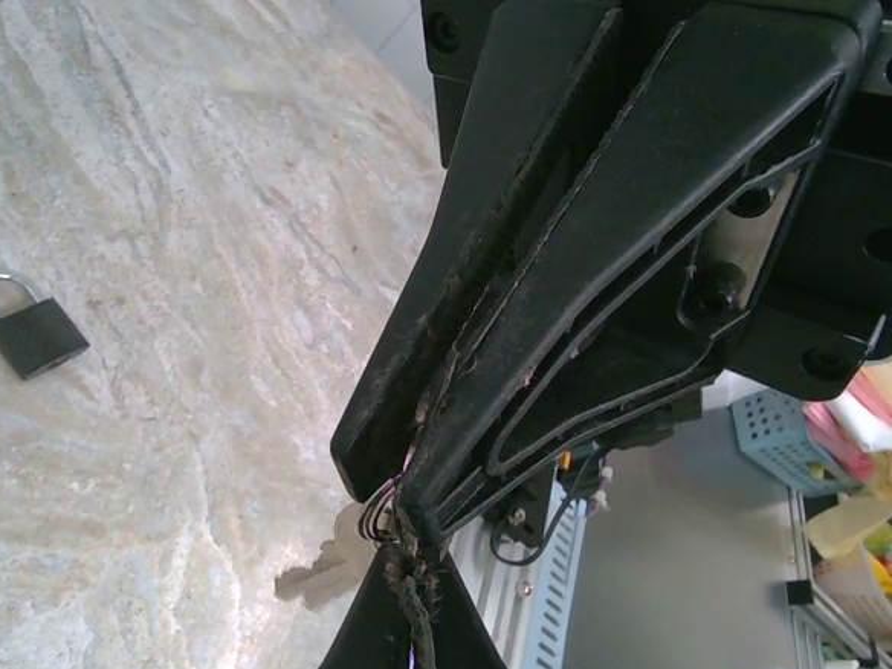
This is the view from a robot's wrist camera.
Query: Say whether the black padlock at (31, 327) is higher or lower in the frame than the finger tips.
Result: Higher.
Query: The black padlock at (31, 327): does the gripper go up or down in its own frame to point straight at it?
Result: down
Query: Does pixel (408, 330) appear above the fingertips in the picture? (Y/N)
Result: Y.
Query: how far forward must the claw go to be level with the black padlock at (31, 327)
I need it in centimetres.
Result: 17.8
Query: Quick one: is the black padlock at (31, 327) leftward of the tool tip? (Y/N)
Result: Y.
